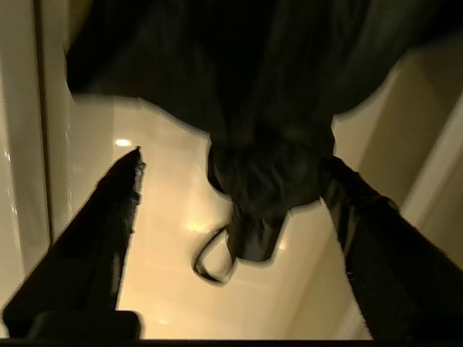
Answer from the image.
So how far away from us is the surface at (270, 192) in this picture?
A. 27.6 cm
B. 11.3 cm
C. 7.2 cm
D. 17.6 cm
D
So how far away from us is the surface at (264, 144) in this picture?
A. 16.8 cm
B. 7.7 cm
A
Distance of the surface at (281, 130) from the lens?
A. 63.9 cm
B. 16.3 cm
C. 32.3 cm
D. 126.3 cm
B
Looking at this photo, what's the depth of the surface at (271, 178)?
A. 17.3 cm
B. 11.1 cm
A
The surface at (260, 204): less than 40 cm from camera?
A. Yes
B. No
A
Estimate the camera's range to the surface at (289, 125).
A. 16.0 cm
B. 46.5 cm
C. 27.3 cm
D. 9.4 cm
A
